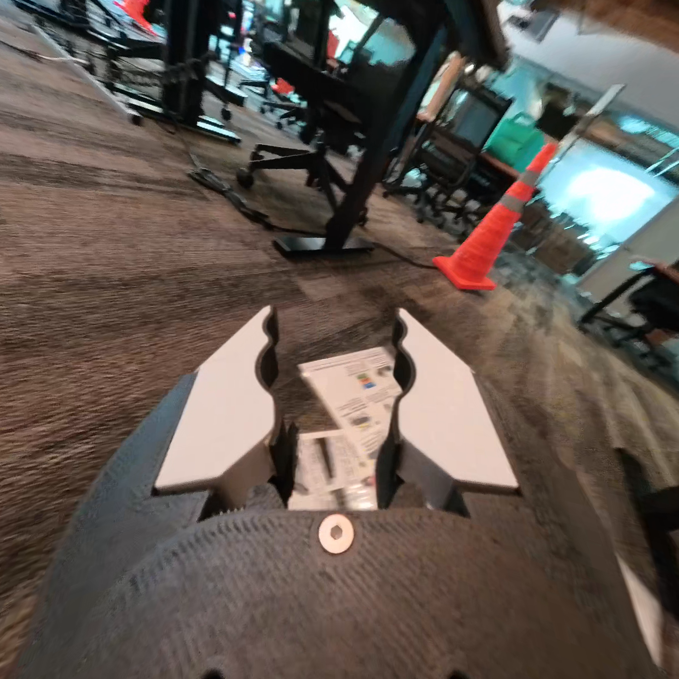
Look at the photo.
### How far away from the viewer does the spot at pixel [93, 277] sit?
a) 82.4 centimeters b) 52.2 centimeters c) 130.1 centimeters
b)

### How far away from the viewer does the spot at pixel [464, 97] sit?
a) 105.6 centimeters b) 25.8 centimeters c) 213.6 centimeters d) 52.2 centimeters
c)

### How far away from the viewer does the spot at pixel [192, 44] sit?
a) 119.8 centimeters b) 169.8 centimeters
a)

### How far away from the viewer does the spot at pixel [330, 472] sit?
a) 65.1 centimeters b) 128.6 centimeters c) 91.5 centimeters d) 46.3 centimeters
d)

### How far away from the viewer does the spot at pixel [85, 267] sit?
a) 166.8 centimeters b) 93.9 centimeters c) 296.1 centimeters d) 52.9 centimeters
d)

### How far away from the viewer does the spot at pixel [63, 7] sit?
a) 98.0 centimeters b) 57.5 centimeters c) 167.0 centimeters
c)

